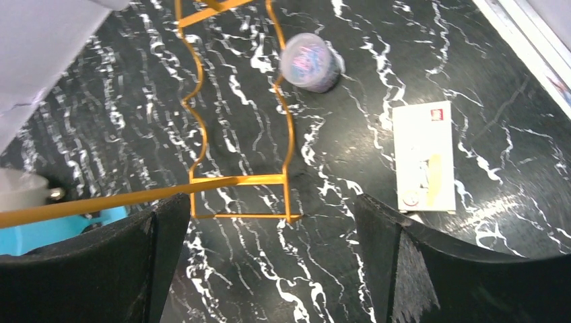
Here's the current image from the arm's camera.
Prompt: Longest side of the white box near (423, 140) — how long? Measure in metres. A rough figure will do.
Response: The actual length of the white box near (423, 140) is close to 0.11 m.

